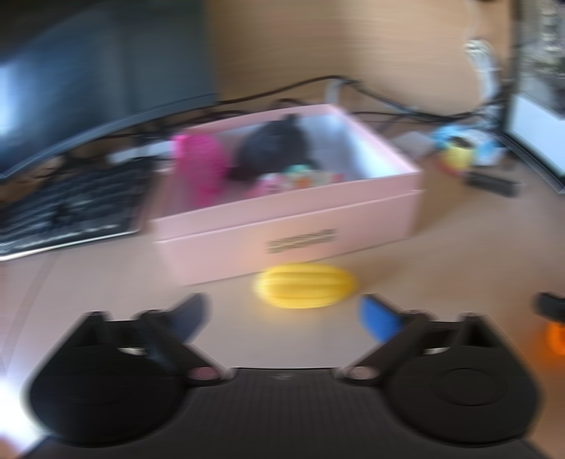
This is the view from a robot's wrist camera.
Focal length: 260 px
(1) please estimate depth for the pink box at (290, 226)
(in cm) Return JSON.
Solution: {"estimate_cm": 18.2}
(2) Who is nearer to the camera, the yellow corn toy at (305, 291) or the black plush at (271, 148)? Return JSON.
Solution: {"estimate": "yellow corn toy"}
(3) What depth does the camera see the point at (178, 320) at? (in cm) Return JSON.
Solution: {"estimate_cm": 10.1}
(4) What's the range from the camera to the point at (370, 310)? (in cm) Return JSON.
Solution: {"estimate_cm": 12.2}
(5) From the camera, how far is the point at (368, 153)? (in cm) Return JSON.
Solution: {"estimate_cm": 25.2}
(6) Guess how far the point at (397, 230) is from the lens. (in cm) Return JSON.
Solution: {"estimate_cm": 21.0}
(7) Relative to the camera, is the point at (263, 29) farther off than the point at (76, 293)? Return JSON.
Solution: {"estimate": true}
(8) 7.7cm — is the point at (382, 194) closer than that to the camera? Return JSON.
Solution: {"estimate": false}
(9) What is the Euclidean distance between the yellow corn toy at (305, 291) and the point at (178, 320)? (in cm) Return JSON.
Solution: {"estimate_cm": 9.1}
